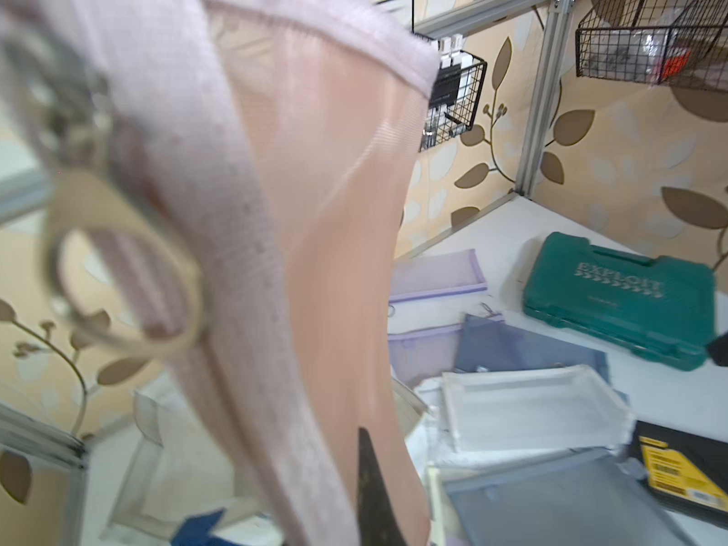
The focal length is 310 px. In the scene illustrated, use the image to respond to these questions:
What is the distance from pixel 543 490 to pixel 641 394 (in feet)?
0.681

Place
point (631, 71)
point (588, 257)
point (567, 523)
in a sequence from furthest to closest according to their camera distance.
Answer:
point (588, 257), point (631, 71), point (567, 523)

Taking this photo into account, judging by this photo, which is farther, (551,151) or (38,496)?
(551,151)

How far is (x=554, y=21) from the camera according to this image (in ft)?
2.000

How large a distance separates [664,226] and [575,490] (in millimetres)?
539

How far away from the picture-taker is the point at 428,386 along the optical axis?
519 millimetres

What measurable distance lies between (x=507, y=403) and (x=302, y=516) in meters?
0.507

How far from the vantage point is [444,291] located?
0.647m

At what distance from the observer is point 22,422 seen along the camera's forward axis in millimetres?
483

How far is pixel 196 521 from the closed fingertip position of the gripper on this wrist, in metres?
0.270

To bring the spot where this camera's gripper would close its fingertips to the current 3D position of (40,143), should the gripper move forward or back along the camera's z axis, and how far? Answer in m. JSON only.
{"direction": "back", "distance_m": 0.059}

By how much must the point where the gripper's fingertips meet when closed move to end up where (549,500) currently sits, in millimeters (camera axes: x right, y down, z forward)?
(244, 225, 315)

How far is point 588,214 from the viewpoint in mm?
767

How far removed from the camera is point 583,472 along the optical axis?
1.379 ft

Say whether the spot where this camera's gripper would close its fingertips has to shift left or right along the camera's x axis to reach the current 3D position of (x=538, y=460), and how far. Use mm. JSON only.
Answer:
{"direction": "right", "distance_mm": 245}

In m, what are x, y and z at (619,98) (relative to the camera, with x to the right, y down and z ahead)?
(0.486, -0.314, 0.616)

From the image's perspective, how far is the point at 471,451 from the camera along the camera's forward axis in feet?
1.497

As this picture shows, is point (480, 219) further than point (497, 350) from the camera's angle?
Yes

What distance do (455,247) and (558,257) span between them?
8.08 inches

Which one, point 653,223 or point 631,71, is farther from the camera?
point 653,223

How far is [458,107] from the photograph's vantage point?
40.7cm

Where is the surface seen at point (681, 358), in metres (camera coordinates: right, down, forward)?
(0.458, 0.116, 0.473)

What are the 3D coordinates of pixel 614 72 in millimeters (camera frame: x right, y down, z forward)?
(370, -279, 476)

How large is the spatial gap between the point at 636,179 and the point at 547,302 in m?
0.348

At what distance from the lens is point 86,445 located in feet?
1.800

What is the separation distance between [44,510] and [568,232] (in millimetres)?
1113

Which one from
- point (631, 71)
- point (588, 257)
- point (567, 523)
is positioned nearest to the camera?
point (567, 523)
